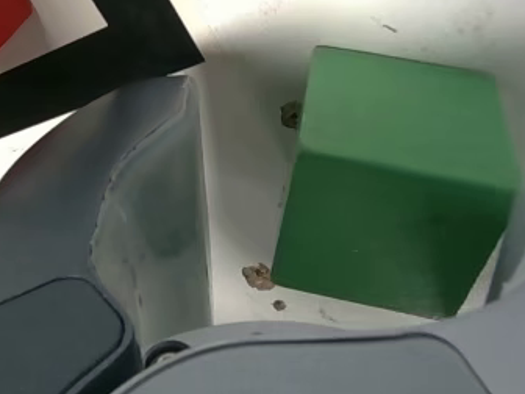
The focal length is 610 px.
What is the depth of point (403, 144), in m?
0.114
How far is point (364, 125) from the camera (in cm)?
11.8
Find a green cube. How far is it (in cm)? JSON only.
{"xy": [405, 172], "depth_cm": 10.9}
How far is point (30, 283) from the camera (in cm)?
7.5
